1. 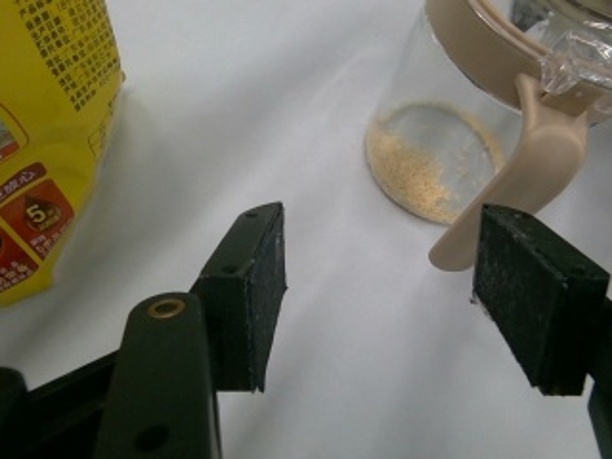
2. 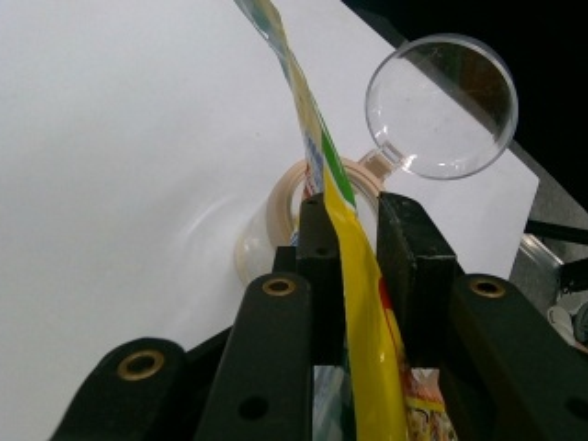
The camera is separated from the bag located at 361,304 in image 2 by 8.3 cm.
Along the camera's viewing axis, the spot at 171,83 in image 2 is 32.5 cm out.
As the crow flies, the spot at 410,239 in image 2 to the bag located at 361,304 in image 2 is 1.7 cm.
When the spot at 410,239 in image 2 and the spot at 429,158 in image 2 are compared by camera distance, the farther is the spot at 429,158 in image 2.
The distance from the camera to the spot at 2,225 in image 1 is 12.8 cm.
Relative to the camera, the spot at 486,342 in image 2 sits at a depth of 6.0 cm.
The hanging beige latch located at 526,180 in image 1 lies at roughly 10.5 cm from the camera.
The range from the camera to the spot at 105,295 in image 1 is 15.5 cm.
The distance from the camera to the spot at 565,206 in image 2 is 149.2 cm.
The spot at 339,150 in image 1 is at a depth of 20.2 cm.
